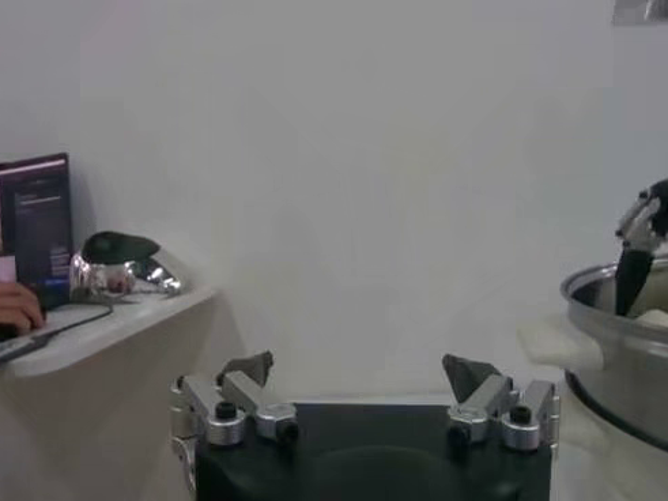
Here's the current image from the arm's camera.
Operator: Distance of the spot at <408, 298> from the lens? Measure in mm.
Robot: Approx. 699 mm.
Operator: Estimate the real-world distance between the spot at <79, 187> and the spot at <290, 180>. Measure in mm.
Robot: Approx. 407 mm.
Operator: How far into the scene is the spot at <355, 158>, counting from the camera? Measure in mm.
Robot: Approx. 699 mm.
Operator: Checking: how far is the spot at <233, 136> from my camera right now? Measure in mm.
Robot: Approx. 744 mm.
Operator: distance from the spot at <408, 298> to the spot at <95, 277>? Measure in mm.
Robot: Approx. 493 mm.
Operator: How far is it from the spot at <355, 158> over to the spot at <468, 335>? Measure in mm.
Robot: Approx. 324 mm.
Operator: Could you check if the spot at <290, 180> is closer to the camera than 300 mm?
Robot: No.
